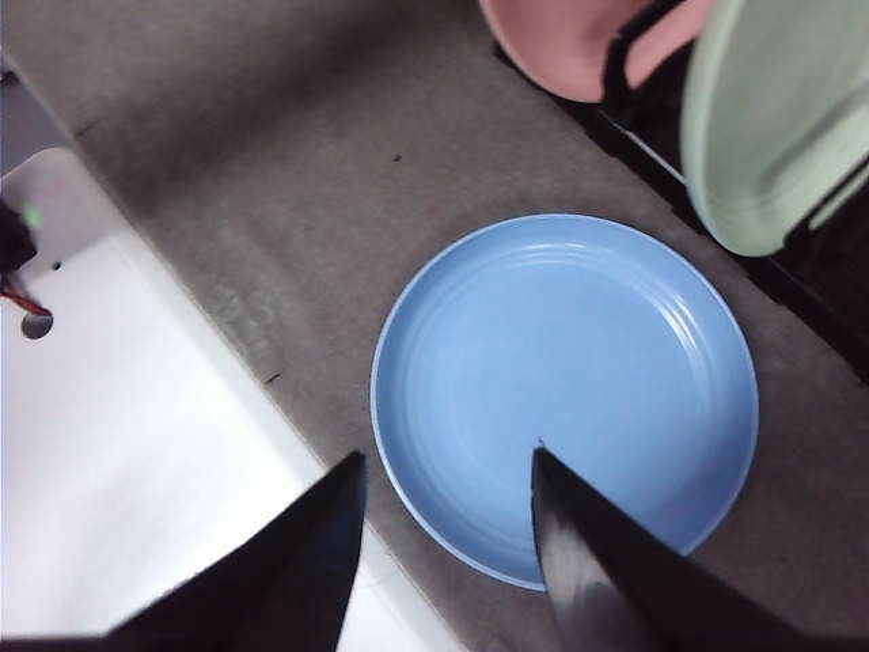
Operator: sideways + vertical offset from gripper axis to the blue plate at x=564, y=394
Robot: Go 6.6 centimeters to the right and 8.8 centimeters down.
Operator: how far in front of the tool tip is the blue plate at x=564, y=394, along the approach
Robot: About 19.9 centimeters along the axis.
